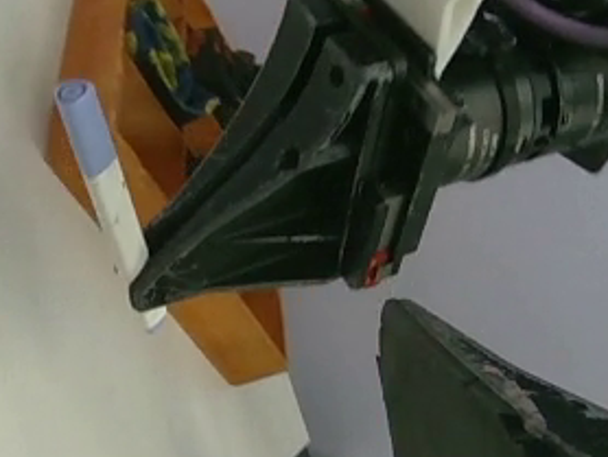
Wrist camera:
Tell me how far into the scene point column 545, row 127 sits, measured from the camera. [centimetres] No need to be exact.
32
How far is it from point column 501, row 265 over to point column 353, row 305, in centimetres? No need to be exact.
15
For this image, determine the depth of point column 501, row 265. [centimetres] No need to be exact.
85
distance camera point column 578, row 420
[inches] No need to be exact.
4
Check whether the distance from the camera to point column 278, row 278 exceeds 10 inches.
Yes
